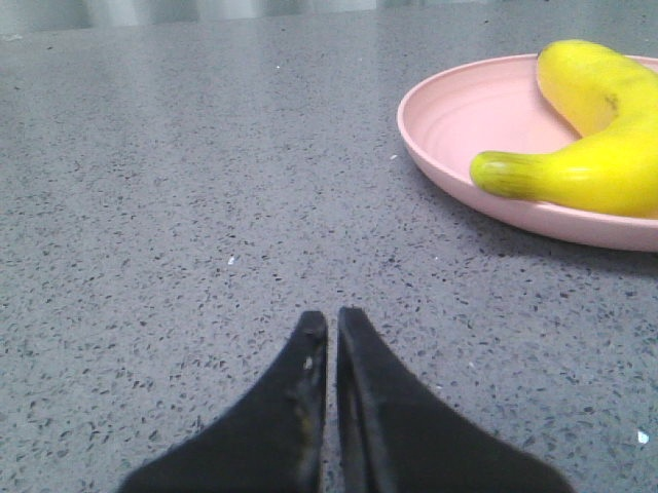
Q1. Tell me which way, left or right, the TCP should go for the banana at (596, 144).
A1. Right

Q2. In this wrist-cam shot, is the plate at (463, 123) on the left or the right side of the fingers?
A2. Right

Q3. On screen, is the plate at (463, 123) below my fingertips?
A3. No

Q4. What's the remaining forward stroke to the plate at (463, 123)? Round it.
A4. About 8 in

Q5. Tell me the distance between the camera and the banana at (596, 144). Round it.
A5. About 8 in

